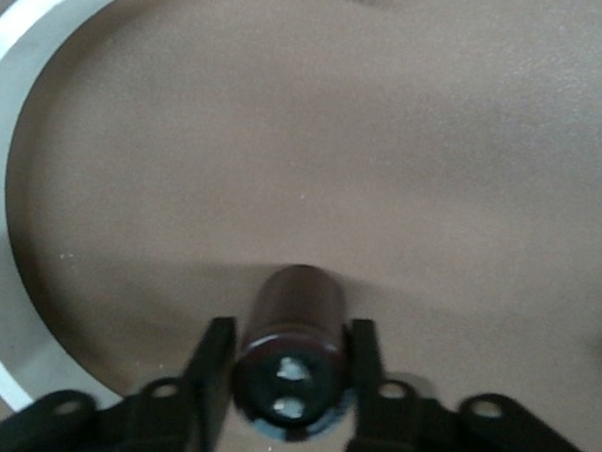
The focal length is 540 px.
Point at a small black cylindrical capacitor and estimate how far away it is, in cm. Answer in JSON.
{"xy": [294, 368], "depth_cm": 12.7}
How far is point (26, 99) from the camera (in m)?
0.153
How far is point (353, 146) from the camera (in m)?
0.158
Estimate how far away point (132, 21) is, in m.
0.149
